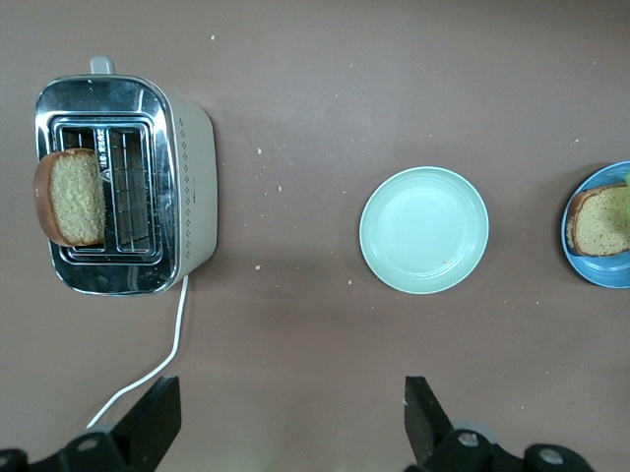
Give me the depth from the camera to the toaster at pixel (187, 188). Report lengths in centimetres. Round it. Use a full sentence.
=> The range from the camera to the toaster at pixel (187, 188) is 45 centimeters.
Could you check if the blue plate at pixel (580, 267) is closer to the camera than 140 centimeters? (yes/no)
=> yes
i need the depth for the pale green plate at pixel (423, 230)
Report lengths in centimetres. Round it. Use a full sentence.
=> The depth of the pale green plate at pixel (423, 230) is 59 centimeters.
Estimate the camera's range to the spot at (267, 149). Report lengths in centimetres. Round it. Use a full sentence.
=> Relative to the camera, the spot at (267, 149) sits at a depth of 59 centimeters.
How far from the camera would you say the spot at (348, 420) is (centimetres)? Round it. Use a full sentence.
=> The spot at (348, 420) lies at roughly 67 centimeters from the camera.
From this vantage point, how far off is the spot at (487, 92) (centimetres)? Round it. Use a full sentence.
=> Measured from the camera, the spot at (487, 92) is 56 centimeters away.
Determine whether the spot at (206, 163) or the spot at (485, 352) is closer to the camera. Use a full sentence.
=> From the camera's viewpoint, the closer of the spot at (206, 163) and the spot at (485, 352) is the spot at (206, 163).
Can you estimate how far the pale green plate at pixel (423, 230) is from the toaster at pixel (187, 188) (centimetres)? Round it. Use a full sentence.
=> Taking depth into account, the toaster at pixel (187, 188) and the pale green plate at pixel (423, 230) are 35 centimeters apart.
